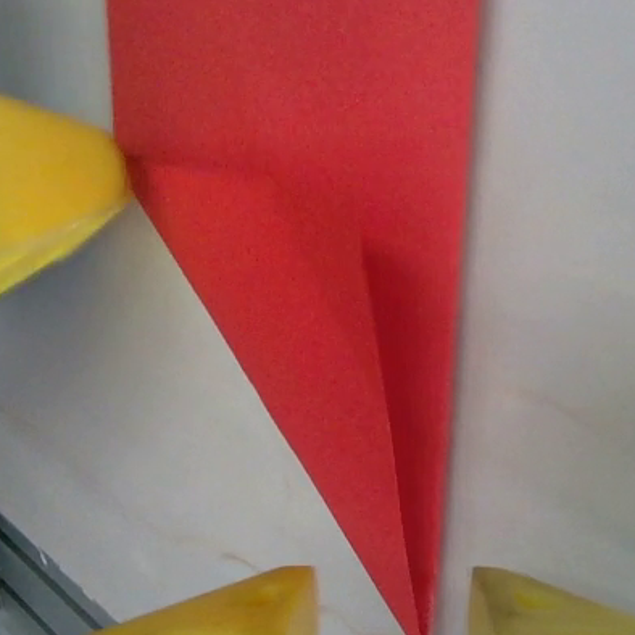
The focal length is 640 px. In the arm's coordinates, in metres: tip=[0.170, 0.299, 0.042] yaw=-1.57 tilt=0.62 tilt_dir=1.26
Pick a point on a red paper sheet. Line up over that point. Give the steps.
Red paper sheet: at (294, 120)
Going straight down, the gripper lands at: (488, 512)
Error right in the image ≈ -0.044 m
Error up in the image ≈ 0.071 m
Image right, in the arm's axes = (cos(yaw), sin(yaw)) = (cos(-1.57), sin(-1.57)) = (0.001, -1.000)
Image up, in the arm's axes = (-sin(yaw), cos(yaw)) = (1.000, 0.001)
Move = error right × image right + error up × image up = -0.044 × (0.001, -1.000) + 0.071 × (1.000, 0.001) = (0.071, 0.044) m
New position = tip + move = (0.170, 0.299) + (0.071, 0.044) = (0.241, 0.343) m
Distance to move = √(0.071² + 0.044²) = 0.084 m
Lined up already (within 0.02 m)? 0.084 ≥ 0.02, so no
